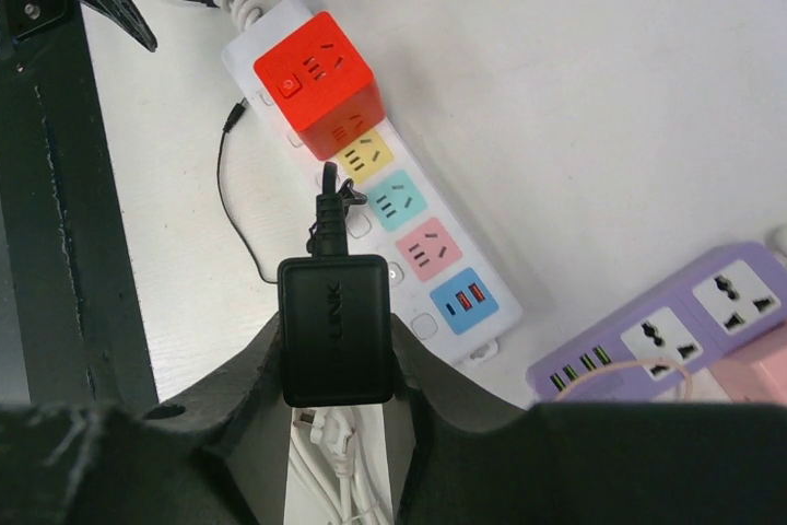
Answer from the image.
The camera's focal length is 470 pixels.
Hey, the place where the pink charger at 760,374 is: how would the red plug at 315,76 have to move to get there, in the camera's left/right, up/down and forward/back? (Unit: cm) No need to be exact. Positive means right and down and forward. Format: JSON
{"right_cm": 24, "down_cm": 17, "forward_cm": -4}
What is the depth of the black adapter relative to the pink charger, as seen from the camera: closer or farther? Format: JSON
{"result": "closer"}
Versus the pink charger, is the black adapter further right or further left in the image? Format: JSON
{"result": "left"}
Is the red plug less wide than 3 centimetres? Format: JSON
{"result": false}
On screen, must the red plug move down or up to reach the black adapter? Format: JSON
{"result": "down"}
